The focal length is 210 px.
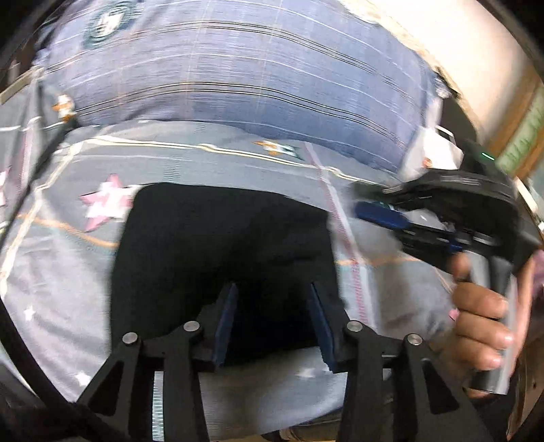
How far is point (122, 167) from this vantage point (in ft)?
0.782

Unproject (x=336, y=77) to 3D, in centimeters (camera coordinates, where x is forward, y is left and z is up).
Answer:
(38.3, -15.8, 37.8)

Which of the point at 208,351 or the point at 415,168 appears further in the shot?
the point at 415,168

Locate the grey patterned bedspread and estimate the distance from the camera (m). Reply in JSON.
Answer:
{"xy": [204, 160], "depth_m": 0.295}

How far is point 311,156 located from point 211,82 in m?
0.270

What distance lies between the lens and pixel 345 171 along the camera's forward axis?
1.373ft

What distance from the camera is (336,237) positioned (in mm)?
278

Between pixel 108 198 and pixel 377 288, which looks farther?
pixel 377 288

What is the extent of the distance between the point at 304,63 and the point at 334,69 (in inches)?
3.05

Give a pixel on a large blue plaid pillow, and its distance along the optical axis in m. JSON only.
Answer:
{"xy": [238, 75], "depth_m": 0.344}

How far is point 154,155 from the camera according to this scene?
0.270m

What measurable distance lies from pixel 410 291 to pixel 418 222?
0.716 ft

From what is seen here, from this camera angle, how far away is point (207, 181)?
0.880 ft

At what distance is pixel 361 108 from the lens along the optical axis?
44.0 cm

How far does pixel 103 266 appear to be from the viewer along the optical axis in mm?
159

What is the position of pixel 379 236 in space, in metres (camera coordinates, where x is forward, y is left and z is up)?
(0.318, -0.183, -0.004)

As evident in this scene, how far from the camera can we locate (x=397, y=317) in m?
0.242

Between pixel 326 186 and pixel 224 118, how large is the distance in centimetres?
27.1

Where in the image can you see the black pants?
[221,245]
